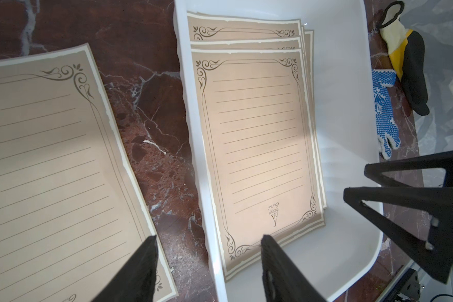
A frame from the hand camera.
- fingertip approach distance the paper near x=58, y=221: 2 inches
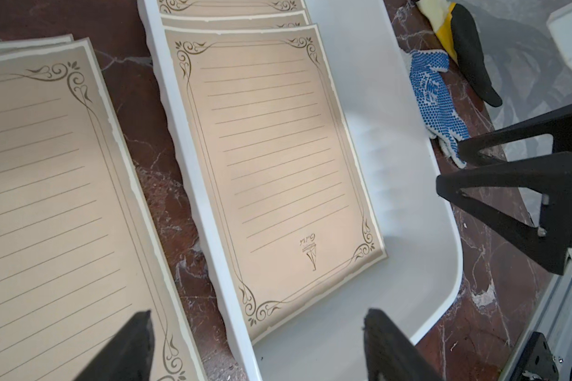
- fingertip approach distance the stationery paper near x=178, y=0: 10 inches
